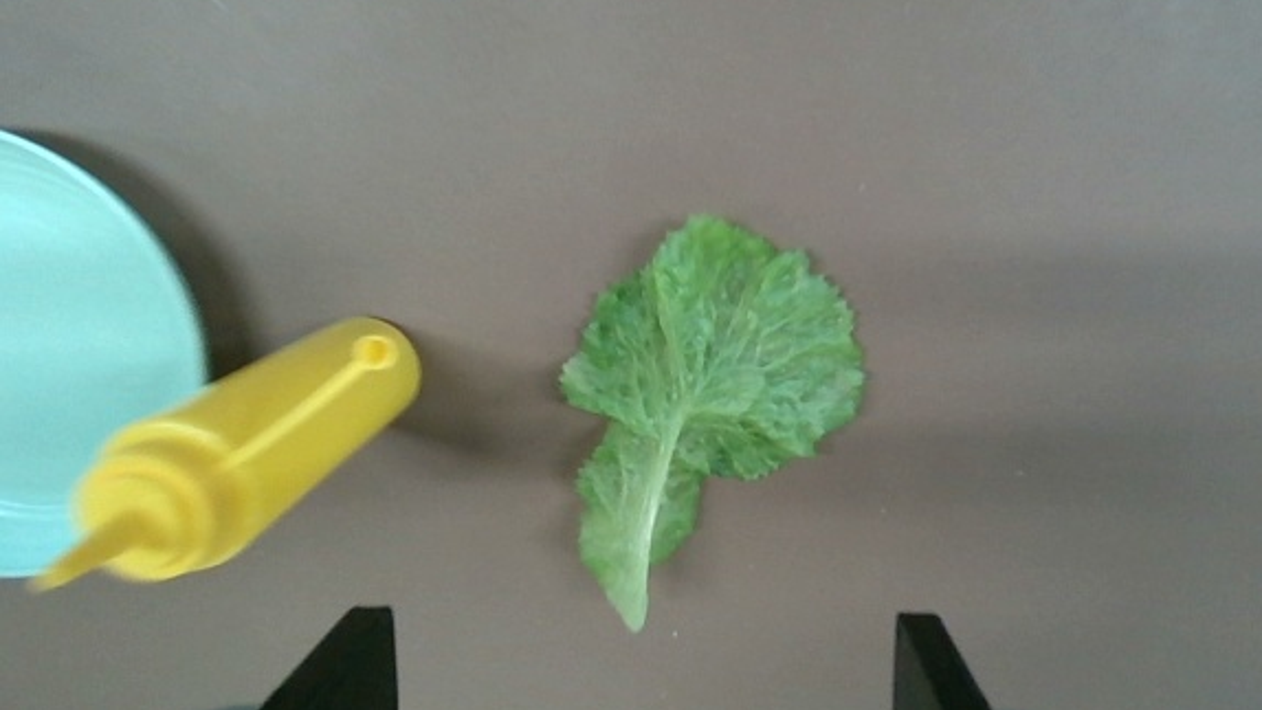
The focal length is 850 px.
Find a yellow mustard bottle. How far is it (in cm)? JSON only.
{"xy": [192, 482], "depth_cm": 22.8}
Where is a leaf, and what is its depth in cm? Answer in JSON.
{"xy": [720, 361], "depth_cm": 35.5}
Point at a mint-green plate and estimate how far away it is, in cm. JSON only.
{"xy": [100, 324], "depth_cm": 36.4}
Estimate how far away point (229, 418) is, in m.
0.251
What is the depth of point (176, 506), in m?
0.226
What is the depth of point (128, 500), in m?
0.225
